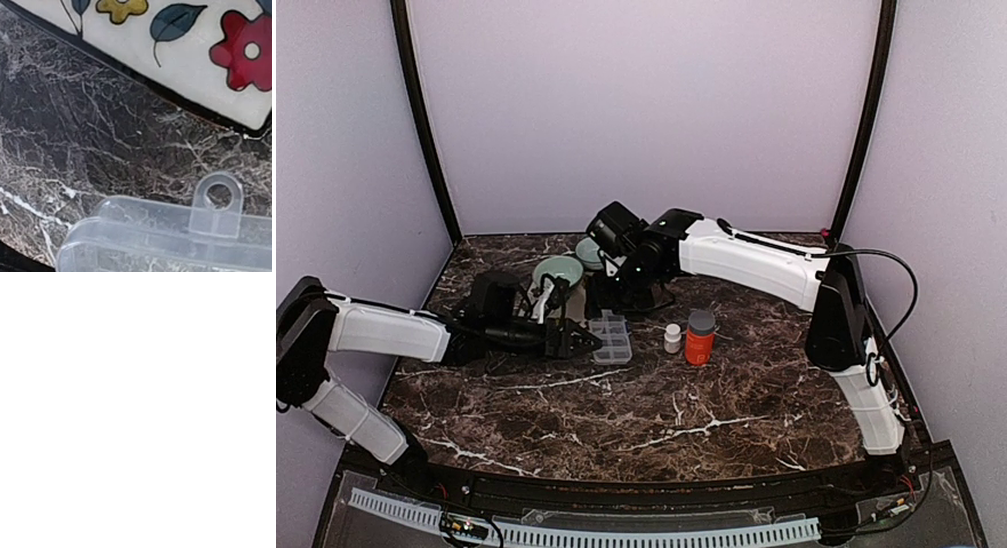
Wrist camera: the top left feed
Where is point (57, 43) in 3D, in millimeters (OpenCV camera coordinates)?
(-53, -60, 255)

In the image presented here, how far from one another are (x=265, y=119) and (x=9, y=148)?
0.189 meters

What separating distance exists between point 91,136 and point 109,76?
1.55 inches

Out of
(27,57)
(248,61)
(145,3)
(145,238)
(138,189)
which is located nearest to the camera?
(145,238)

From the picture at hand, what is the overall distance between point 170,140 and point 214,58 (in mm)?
55

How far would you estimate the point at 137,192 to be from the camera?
0.778 ft

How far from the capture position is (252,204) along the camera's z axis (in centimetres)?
20.4

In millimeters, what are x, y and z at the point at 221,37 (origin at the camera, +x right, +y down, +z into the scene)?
(43, -50, 192)

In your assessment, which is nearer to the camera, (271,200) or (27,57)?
(271,200)

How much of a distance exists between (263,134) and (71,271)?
125mm

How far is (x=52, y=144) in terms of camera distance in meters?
0.265

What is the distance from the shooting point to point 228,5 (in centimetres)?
18.9

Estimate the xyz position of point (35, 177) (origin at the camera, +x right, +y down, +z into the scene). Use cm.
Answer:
(-7.2, 3.0, 27.6)

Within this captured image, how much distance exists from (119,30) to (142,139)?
0.064 m

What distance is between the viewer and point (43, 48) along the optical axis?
261 millimetres

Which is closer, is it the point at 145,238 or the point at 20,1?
the point at 145,238

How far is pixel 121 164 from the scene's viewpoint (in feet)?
0.789

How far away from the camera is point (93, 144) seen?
0.815 feet

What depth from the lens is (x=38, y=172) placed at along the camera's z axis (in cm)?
27.4

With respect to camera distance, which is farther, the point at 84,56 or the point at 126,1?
the point at 84,56

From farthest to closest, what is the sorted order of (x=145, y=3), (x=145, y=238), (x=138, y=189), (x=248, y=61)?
(x=138, y=189) → (x=145, y=3) → (x=248, y=61) → (x=145, y=238)

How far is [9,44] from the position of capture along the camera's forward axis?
276 mm

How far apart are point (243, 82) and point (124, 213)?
121 millimetres
